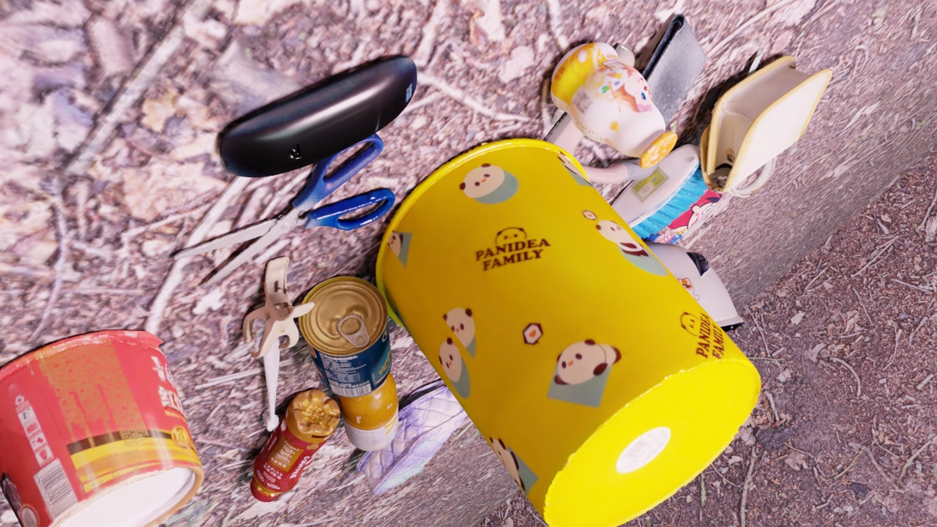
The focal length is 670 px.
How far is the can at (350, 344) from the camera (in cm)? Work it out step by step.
Endpoints: (345, 276), (345, 397)
Actual size ≈ 11.1 cm
Size in pixels = 397 - 276 = 121 px
Depth = focal length × actual size / size in pixels = 670 × 11.1 / 121 = 61.5 cm
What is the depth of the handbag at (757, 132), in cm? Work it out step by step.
Endpoints: (704, 180), (829, 68)
Actual size ≈ 20.3 cm
Size in pixels = √((829 - 704)² + (180 - 68)²) = 168 px
Depth = focal length × actual size / size in pixels = 670 × 20.3 / 168 = 81.0 cm
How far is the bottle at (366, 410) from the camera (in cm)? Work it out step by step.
Endpoints: (387, 374), (387, 445)
Actual size ≈ 8.3 cm
Size in pixels = 445 - 374 = 71 px
Depth = focal length × actual size / size in pixels = 670 × 8.3 / 71 = 78.3 cm
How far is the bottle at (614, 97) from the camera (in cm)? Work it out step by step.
Endpoints: (569, 51), (664, 157)
Actual size ≈ 11.3 cm
Size in pixels = √((664 - 569)² + (157 - 51)²) = 142 px
Depth = focal length × actual size / size in pixels = 670 × 11.3 / 142 = 53.3 cm
